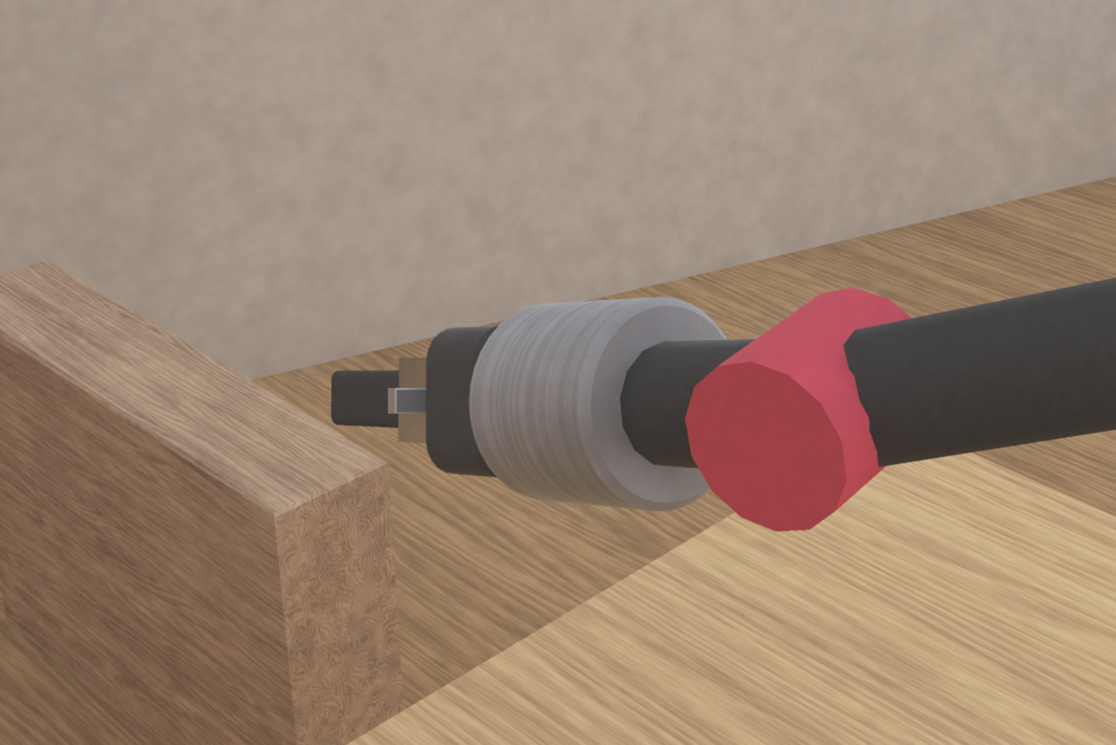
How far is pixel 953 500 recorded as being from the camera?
4.191 ft

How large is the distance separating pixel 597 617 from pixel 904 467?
11.68 inches

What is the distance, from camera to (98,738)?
2.259m

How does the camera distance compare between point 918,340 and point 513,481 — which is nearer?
point 918,340

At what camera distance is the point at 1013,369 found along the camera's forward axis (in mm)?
487

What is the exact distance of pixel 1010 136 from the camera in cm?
365.4

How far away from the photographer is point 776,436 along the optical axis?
51.3 centimetres

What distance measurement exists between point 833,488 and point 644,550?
212.4cm

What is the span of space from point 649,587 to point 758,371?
695mm

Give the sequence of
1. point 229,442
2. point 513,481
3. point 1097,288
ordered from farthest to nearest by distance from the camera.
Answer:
point 229,442 → point 513,481 → point 1097,288

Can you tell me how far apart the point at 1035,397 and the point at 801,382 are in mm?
64

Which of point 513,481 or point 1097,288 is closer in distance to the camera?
point 1097,288

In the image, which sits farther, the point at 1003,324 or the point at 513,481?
the point at 513,481

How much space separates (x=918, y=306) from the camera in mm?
3310

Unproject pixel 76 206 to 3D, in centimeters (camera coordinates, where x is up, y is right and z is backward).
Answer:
(26.4, -76.5, -279.1)

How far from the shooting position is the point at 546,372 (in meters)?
0.593

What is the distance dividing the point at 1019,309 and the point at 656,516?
2.218m

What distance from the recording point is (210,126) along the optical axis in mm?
2836

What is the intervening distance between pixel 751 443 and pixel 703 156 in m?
2.836

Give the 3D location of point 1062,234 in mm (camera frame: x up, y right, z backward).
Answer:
(282, 1031, -3589)

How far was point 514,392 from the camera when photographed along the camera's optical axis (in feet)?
1.986

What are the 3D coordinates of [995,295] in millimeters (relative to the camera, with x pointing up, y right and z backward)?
(147, 834, -3349)

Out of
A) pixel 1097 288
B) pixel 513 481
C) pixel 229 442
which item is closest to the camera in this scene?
pixel 1097 288
